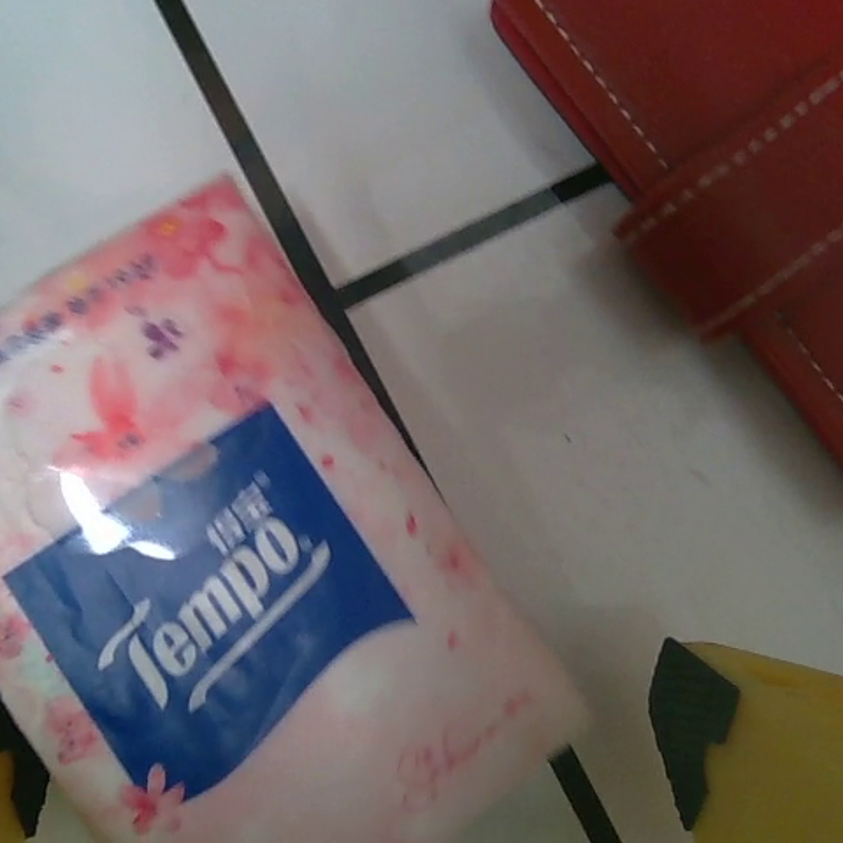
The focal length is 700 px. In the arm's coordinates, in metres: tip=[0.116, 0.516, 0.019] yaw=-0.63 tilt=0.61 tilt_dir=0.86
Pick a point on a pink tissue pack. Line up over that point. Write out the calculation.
Pink tissue pack: pixel (204, 582)
Where the gripper would land: (354, 677)
Offset right in the picture ≈ -0.018 m
Offset up in the picture ≈ 0.016 m
Picture right, in the arm's axes = (cos(yaw), sin(yaw)) = (cos(-0.63), sin(-0.63)) = (0.808, -0.589)
Picture up, in the arm's axes = (-sin(yaw), cos(yaw)) = (0.589, 0.808)
Move = offset right × picture right + offset up × picture up = -0.018 × (0.808, -0.589) + 0.016 × (0.589, 0.808) = (-0.005, 0.024) m
Goal = tip + move = (0.116, 0.516) + (-0.005, 0.024) = (0.111, 0.540) m
Length of the move = √((-0.005)² + 0.024²) = 0.025 m
Lined up before moving (within 0.02 m)? 0.025 ≥ 0.02, so no
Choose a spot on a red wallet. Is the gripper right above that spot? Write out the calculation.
Red wallet: pixel (764, 230)
Where the gripper would land: (354, 677)
Offset right in the picture ≈ 0.054 m
Offset up in the picture ≈ 0.059 m
Picture right, in the arm's axes = (cos(yaw), sin(yaw)) = (cos(-0.63), sin(-0.63)) = (0.808, -0.589)
Picture up, in the arm's axes = (-sin(yaw), cos(yaw)) = (0.589, 0.808)
Move = offset right × picture right + offset up × picture up = 0.054 × (0.808, -0.589) + 0.059 × (0.589, 0.808) = (0.078, 0.016) m
Goal = tip + move = (0.116, 0.516) + (0.078, 0.016) = (0.194, 0.532) m
Length of the move = √(0.078² + 0.016²) = 0.080 m
Lined up (within 0.02 m)? 0.080 ≥ 0.02, so no
